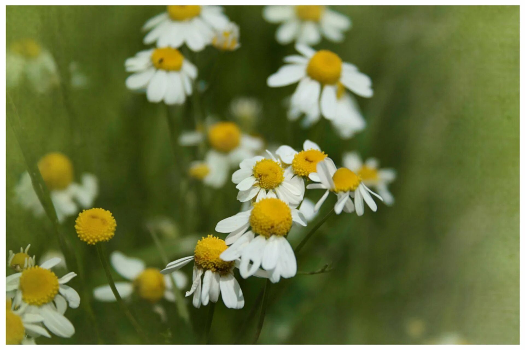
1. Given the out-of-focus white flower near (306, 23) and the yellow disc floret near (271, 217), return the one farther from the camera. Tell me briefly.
Farther: the out-of-focus white flower
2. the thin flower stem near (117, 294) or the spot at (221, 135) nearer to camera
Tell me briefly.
The thin flower stem near (117, 294) sits closer.
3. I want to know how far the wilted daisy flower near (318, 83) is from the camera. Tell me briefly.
16.1 cm, roughly.
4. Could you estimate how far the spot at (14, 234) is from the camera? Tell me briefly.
That's 14.6 cm.
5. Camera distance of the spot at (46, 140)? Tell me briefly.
The spot at (46, 140) sits about 16.7 cm away.
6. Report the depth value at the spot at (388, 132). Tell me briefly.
Maybe 20.3 cm.
